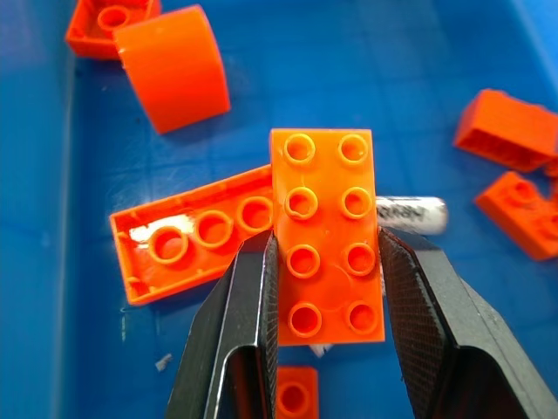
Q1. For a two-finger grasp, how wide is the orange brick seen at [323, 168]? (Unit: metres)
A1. About 0.028 metres, judging by the image.

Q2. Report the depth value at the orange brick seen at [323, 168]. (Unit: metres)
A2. That's 0.098 metres.

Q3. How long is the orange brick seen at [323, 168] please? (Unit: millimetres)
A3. 60 millimetres end to end.

